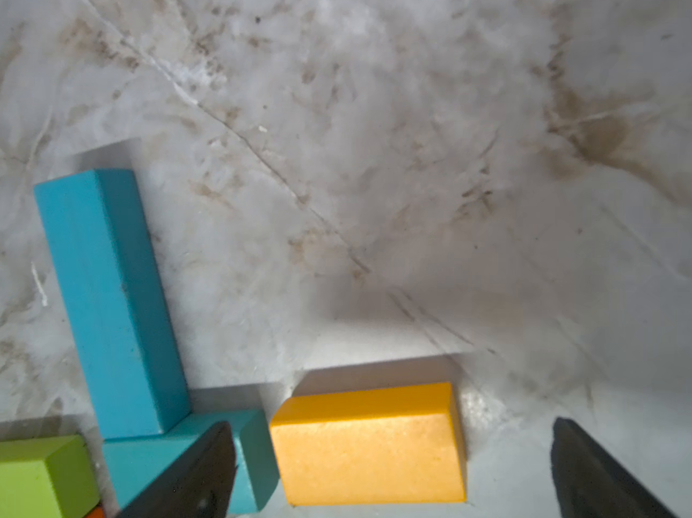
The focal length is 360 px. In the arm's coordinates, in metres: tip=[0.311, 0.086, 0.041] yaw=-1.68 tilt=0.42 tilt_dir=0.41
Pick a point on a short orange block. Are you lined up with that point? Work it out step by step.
Short orange block: at (370, 444)
Spot straight below the gripper: (407, 412)
Gap right in the picture ≈ -0.011 m
Gap up in the picture ≈ -0.011 m
Picture right, in the arm's axes = (cos(yaw), sin(yaw)) = (cos(-1.68), sin(-1.68)) = (-0.109, -0.994)
Picture up, in the arm's axes = (-sin(yaw), cos(yaw)) = (0.994, -0.109)
Move = gap right * picture right + gap up * picture up = -0.011 * (-0.109, -0.994) + (-0.011) * (0.994, -0.109) = (-0.010, 0.012) m
New position = tip + move = (0.311, 0.086) + (-0.010, 0.012) = (0.301, 0.098) m
Distance to move = sqrt((-0.010)^2 + 0.012^2) = 0.016 m
Lined up (within 0.02 m)? 0.016 < 0.02, so yes
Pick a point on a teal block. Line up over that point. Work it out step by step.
Teal block: at (253, 453)
Spot straight below the gripper: (407, 412)
Gap right in the picture ≈ -0.055 m
Gap up in the picture ≈ -0.024 m
Picture right, in the arm's axes = (cos(yaw), sin(yaw)) = (cos(-1.68), sin(-1.68)) = (-0.109, -0.994)
Picture up, in the arm's axes = (-sin(yaw), cos(yaw)) = (0.994, -0.109)
Move = gap right * picture right + gap up * picture up = -0.055 * (-0.109, -0.994) + (-0.024) * (0.994, -0.109) = (-0.018, 0.057) m
New position = tip + move = (0.311, 0.086) + (-0.018, 0.057) = (0.293, 0.143) m
Distance to move = sqrt((-0.018)^2 + 0.057^2) = 0.060 m
Lined up before moving (within 0.02 m)? 0.060 >= 0.02, so no
